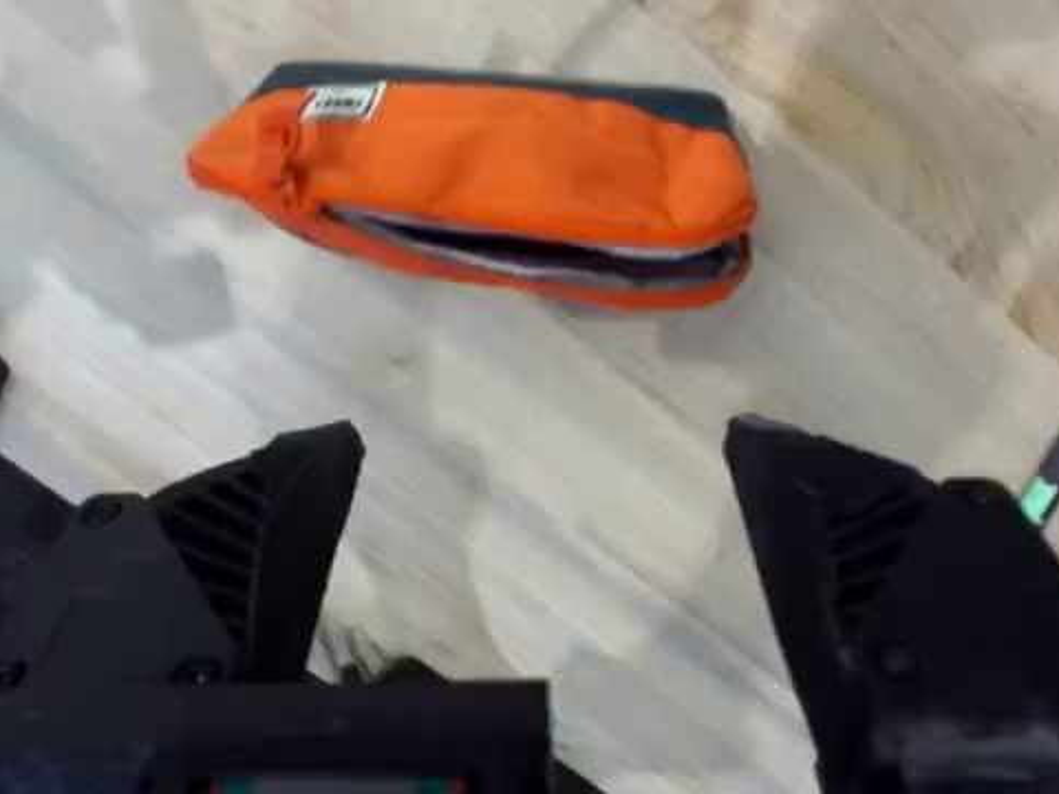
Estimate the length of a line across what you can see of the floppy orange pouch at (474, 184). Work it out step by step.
Real span: about 22.0 cm
Endpoints: (188, 161), (755, 207)
Span in the image = sqrt((755 - 188)^2 + (207 - 161)^2) = 569 px
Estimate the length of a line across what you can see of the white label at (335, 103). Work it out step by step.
Real span: about 2.9 cm
Endpoints: (304, 106), (377, 101)
Span in the image = sqrt((377 - 304)^2 + (106 - 101)^2) = 73 px
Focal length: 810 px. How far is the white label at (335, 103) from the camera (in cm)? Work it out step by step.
Distance = focal length * real span / span in the image = 810 * 2.9 / 73 = 32.2 cm
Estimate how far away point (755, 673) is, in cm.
46.6
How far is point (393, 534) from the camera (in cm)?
47.8
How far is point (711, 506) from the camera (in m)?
0.42
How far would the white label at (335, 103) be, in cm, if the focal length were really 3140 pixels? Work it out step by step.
Distance = focal length * real span / span in the image = 3140 * 2.9 / 73 = 124.7 cm
